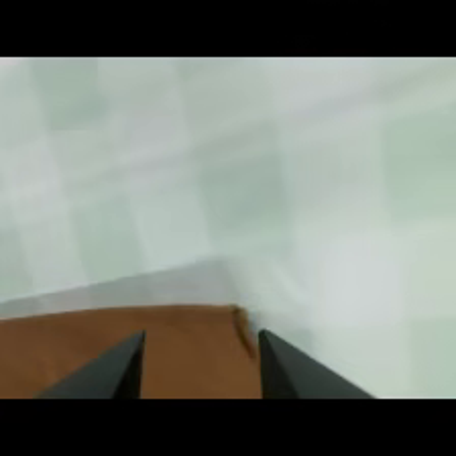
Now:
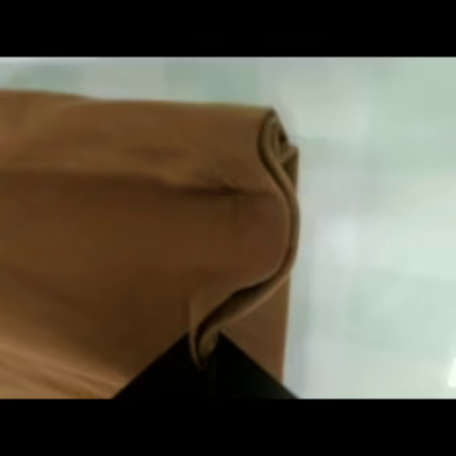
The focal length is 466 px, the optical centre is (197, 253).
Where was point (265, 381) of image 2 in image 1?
on the gripper
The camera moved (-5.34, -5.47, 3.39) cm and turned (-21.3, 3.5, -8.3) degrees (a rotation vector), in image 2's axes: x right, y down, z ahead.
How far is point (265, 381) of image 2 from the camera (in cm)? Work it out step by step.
In image 1: it moves with the camera, so can't triangulate
Depth ≈ 14.3 cm
